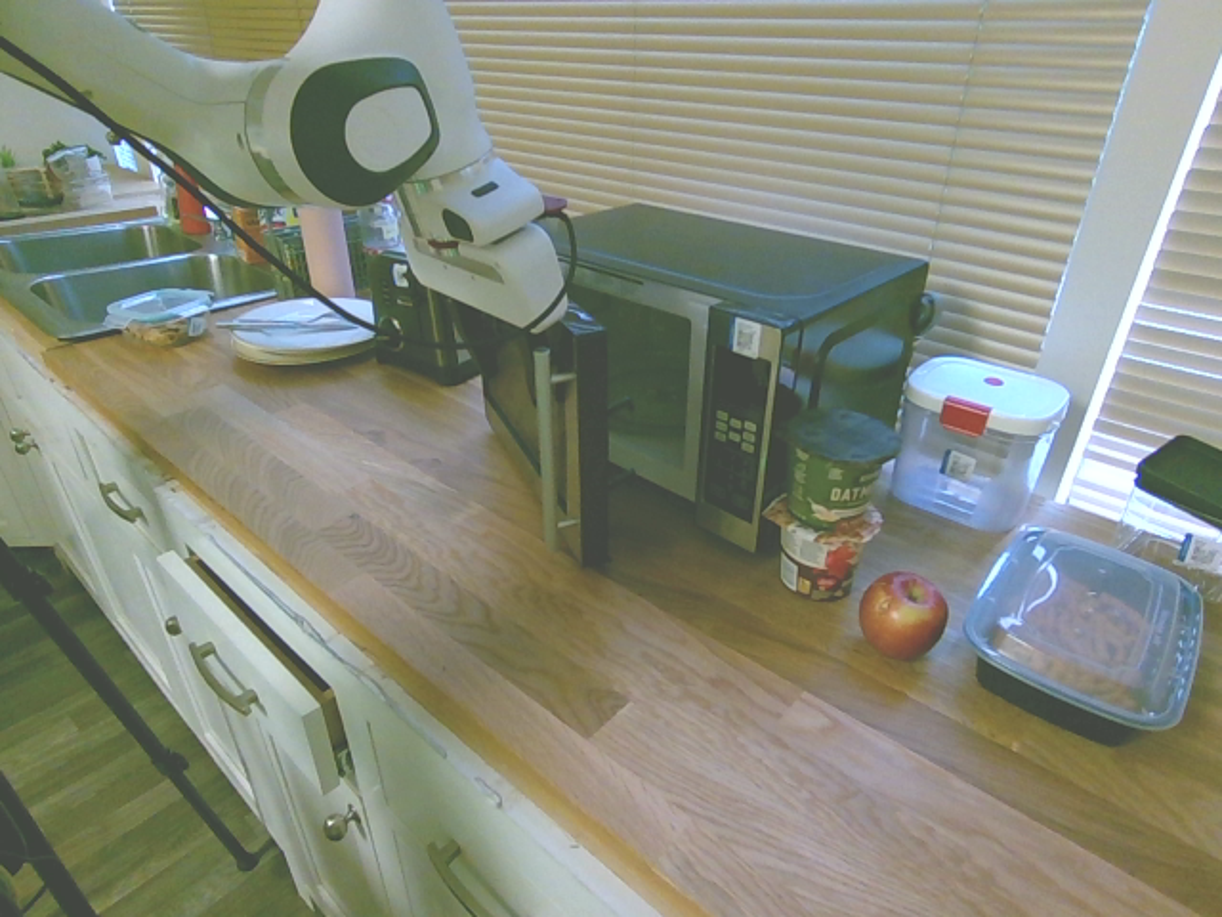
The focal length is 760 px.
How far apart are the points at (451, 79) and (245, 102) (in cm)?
13.6
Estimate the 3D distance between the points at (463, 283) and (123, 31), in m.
0.275
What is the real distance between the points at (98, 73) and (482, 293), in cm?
28.1
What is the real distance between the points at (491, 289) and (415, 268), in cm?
13.4
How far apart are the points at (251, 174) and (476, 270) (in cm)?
17.6
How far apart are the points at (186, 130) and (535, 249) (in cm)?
24.3
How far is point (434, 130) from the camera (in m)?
0.514
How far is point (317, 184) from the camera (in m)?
0.477
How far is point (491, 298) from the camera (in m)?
0.621
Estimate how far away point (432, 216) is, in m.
0.571
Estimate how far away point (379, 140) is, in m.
0.482
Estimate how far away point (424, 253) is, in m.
0.672
